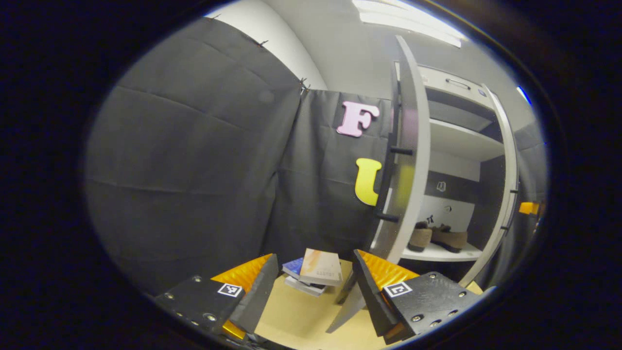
Q1. Next: pixel (213, 162) or pixel (323, 117), which is closer to the camera?
A1. Pixel (213, 162).

Q2. Next: pixel (294, 271) or pixel (286, 225), which is closer to the camera?
A2. Pixel (294, 271).

Q3. Next: pixel (248, 144) or pixel (430, 185), which is closer to the camera?
A3. Pixel (430, 185).

Q4. I need the actual distance from pixel (238, 85) to pixel (286, 225), not the on-screen one. [centimetres]
A4. 98.5 cm.

Q5. Find the depth of pixel (238, 85). [centimetres]
A5. 57.0 cm.

Q6. Length of the straight line joining pixel (213, 162) and pixel (294, 271) in centimetres?
A6. 66.2 cm.

Q7. Give an estimate of the distance between pixel (323, 117) and pixel (430, 185). [centimetres]
A7. 86.1 cm.

